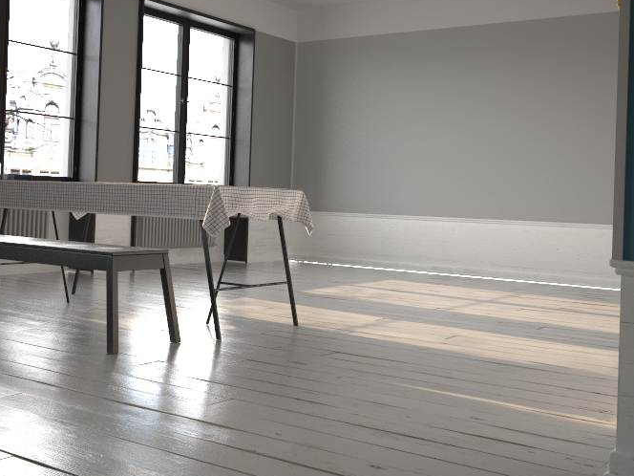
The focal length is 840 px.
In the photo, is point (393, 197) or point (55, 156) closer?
point (393, 197)

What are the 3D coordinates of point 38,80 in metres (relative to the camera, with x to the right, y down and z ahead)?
(-15.00, -8.45, 44.20)

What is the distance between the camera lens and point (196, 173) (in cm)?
5570

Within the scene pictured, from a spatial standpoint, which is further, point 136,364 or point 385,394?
point 136,364

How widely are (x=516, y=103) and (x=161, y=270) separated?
18.2 feet

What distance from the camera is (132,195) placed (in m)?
4.56

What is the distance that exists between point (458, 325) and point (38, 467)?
3428mm

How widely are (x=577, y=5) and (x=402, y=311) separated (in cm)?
424

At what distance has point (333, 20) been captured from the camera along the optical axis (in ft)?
32.2

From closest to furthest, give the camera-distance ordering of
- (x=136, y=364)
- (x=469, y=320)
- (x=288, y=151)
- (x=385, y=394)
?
(x=385, y=394), (x=136, y=364), (x=469, y=320), (x=288, y=151)

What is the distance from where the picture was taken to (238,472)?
2.28 metres

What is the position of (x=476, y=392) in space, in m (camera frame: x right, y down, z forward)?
(0.62, 0.60, 3.41)

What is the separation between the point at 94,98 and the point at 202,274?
6.21ft

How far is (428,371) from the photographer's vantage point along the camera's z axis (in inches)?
149

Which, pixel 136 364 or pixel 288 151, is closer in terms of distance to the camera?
pixel 136 364

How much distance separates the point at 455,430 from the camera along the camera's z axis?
282 cm

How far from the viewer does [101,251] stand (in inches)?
153

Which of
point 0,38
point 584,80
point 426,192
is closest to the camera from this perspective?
point 0,38

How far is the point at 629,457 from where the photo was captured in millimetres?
2370

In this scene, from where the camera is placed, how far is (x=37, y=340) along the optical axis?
4.04m

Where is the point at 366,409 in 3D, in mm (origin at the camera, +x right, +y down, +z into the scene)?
(170, 602, 3041)

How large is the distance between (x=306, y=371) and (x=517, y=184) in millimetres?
5589

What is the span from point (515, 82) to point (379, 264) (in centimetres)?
244
